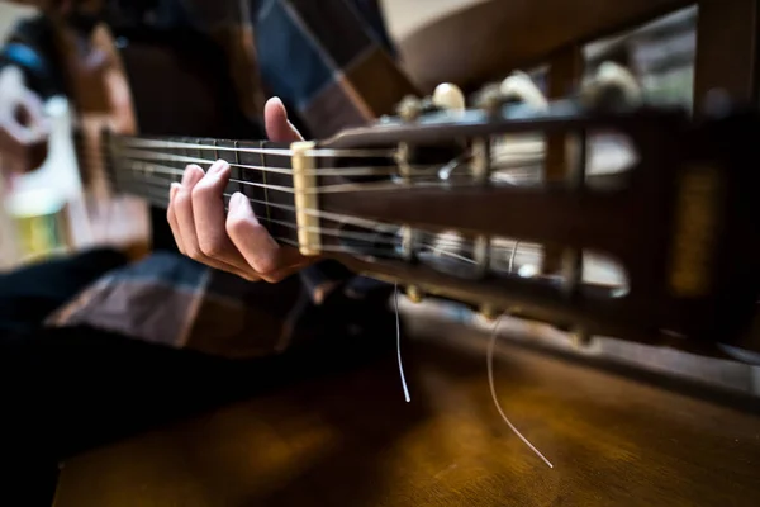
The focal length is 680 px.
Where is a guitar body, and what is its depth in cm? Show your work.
Location: (147, 109)
Opposite edges: (89, 246), (177, 33)
Apparent span = √((177 - 89)² + (246 - 33)²) = 230 px
True span ≈ 25.4 cm
Distance from the camera = focal length × true span / apparent span = 680 × 25.4 / 230 = 75.1 cm
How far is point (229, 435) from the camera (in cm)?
52.6
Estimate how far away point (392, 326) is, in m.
0.681
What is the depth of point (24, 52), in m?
1.017
